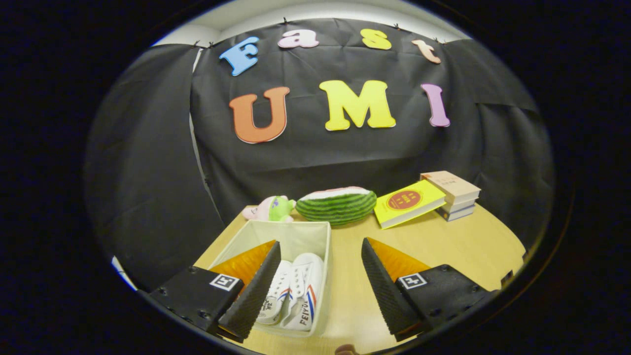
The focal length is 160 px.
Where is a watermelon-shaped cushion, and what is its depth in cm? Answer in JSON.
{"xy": [337, 204], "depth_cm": 51.5}
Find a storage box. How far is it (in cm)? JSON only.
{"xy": [315, 231], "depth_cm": 33.1}
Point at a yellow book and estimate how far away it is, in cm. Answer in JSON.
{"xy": [408, 202], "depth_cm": 52.4}
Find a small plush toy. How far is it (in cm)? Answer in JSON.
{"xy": [271, 207], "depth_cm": 54.4}
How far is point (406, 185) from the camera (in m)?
0.805
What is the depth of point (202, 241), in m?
0.664
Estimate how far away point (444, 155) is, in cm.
73.7
